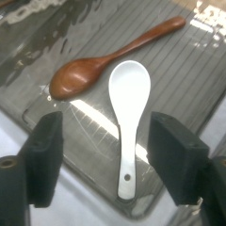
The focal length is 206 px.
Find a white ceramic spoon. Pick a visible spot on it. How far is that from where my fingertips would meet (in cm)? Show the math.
Where the fingertips would meet: pixel (103, 125), depth ≈ 11.2 cm
White ceramic spoon: pixel (126, 117), depth ≈ 20.6 cm
Ahead = object depth - fingertip depth = 20.6 - 11.2 = 9.4 cm
Right of the fingertips ≈ 3.1 cm
Down from the fingertips ≈ -0.2 cm
Total distance = √(ahead² + right² + down²) = √(9.4² + 3.1² + (-0.2)²) = 9.9 cm
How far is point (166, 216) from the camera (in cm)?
18.6
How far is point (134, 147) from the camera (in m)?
0.20
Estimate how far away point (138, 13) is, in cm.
26.4
